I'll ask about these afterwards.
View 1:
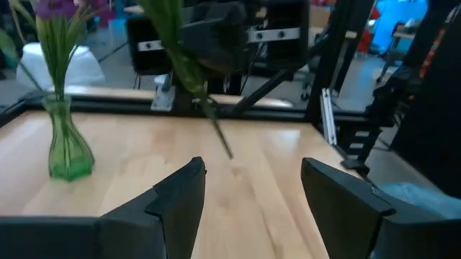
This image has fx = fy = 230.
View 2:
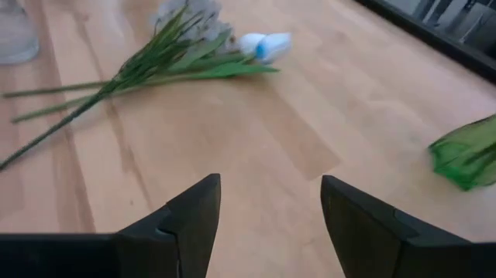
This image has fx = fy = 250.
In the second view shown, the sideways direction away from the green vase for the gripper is left.
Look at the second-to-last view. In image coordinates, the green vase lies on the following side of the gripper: left.
